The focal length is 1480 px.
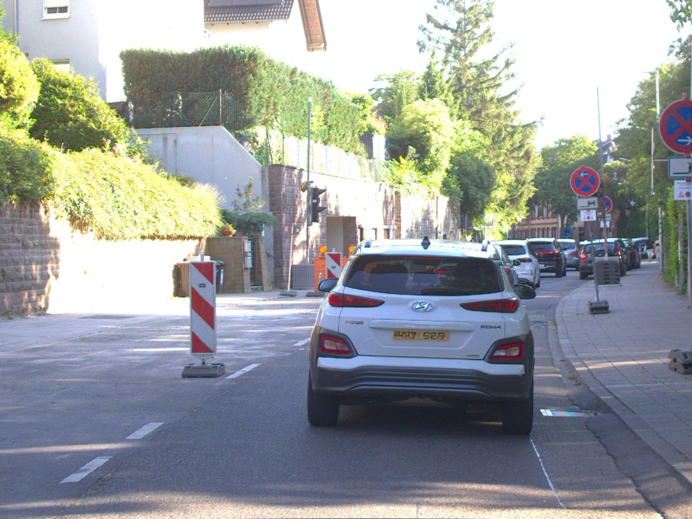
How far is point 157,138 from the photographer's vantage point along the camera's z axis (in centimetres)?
4730

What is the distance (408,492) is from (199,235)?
31189 mm

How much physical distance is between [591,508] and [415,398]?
233cm

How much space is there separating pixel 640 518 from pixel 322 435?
138 inches

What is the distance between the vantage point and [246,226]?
4416 cm

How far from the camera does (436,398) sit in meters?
11.0

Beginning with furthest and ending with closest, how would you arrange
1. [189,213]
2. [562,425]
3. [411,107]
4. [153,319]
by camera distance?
[411,107]
[189,213]
[153,319]
[562,425]

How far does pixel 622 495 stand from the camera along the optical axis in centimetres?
933

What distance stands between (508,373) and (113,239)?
23.0m

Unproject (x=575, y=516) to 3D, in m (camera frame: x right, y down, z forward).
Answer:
(1.33, 1.49, 8.63)

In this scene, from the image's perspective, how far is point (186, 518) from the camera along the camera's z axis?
26.7 feet

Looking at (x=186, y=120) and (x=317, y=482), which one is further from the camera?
(x=186, y=120)

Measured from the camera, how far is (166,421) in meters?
12.4

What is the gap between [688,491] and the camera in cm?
914

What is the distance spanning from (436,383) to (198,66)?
37870mm

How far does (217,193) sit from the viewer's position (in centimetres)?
4188

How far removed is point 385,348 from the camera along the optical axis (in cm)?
1109

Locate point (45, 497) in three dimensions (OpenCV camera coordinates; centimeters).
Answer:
(-180, 141, 888)

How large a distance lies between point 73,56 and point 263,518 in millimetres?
42239

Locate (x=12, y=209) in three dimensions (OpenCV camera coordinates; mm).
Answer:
(-6102, -920, 27152)

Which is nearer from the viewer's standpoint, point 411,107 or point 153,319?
point 153,319

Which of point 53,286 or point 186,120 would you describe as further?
point 186,120

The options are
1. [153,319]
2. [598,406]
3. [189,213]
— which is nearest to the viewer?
[598,406]
